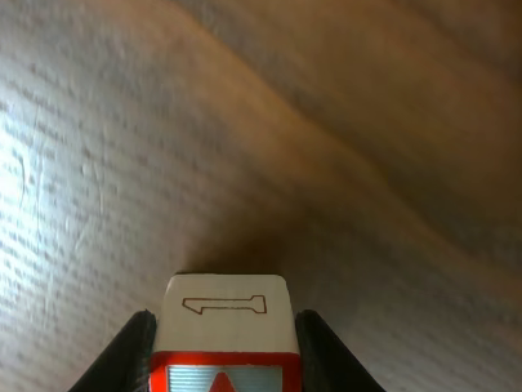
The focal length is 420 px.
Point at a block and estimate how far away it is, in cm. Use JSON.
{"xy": [224, 379], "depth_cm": 7.5}
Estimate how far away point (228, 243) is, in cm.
10.6
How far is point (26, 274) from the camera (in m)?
0.110
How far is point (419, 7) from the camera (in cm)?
8.9
